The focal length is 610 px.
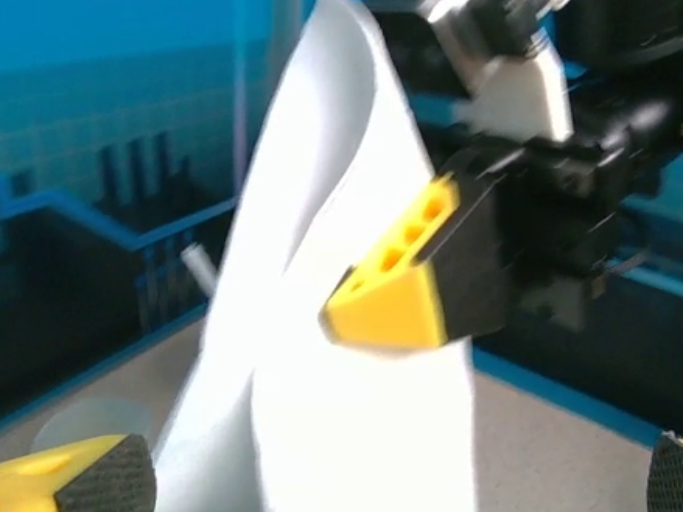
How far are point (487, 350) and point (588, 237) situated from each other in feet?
2.57

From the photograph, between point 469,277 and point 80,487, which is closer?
point 80,487

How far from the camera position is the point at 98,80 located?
73.7 cm

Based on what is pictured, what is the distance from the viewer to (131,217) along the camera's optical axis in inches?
33.36

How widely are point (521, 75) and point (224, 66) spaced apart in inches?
29.44

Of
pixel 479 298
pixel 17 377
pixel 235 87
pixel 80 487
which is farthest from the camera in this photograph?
pixel 235 87

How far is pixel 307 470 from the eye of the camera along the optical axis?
201 mm

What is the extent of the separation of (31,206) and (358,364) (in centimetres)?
63.1

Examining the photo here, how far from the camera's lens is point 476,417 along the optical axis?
815 millimetres

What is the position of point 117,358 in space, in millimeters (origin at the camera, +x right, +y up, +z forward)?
(-318, -147, 895)

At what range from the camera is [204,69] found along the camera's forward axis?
860 millimetres

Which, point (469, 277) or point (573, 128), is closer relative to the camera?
point (469, 277)

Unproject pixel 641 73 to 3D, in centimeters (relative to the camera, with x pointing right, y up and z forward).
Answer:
(13.4, 8.1, 25.8)

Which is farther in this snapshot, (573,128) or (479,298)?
(573,128)

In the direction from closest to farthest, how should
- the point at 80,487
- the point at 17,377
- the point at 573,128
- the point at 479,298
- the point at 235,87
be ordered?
the point at 80,487 < the point at 479,298 < the point at 573,128 < the point at 17,377 < the point at 235,87

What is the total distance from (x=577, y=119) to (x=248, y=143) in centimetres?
79.5

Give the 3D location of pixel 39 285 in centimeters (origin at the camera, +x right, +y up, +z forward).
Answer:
(-36.6, -3.6, 76.7)

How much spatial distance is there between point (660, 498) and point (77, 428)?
540mm

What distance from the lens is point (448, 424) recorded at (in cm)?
24.0

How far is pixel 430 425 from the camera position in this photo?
0.23m

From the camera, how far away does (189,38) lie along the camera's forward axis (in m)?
0.82

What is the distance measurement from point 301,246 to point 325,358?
4.3 centimetres

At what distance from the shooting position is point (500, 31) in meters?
0.19
